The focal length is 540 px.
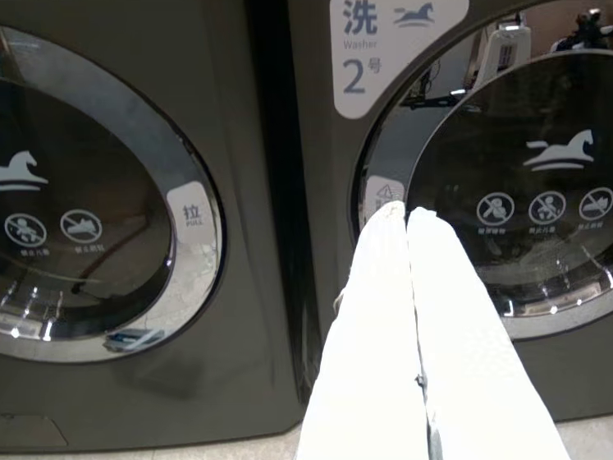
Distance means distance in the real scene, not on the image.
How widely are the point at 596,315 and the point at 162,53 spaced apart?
754mm

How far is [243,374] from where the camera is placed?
37.90 inches

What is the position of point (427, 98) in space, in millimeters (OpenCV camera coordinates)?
(145, -156, 639)

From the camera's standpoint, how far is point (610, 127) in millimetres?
666

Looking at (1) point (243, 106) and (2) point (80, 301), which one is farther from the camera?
(2) point (80, 301)

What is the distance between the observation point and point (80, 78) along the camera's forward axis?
644mm

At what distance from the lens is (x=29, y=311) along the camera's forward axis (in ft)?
2.800

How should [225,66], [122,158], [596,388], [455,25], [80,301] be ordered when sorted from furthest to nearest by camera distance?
[596,388], [80,301], [122,158], [225,66], [455,25]

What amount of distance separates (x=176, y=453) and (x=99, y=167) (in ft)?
2.099

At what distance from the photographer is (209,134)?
0.685 meters

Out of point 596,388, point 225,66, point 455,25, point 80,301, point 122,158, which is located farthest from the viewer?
point 596,388

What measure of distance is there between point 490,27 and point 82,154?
1.690 ft

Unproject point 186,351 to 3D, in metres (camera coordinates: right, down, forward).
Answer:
(-0.200, 0.204, 0.915)

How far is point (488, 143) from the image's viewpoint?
679 mm

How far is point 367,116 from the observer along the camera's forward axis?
25.70 inches

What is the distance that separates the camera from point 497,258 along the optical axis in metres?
0.789

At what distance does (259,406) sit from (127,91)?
2.054ft

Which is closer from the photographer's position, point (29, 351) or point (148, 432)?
point (29, 351)

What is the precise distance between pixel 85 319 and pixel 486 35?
707mm

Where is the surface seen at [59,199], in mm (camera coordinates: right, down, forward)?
(-325, -40, 747)

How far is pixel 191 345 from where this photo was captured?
90.7 cm

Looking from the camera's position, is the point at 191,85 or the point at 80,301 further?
the point at 80,301

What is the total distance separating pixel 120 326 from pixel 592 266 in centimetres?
74.7
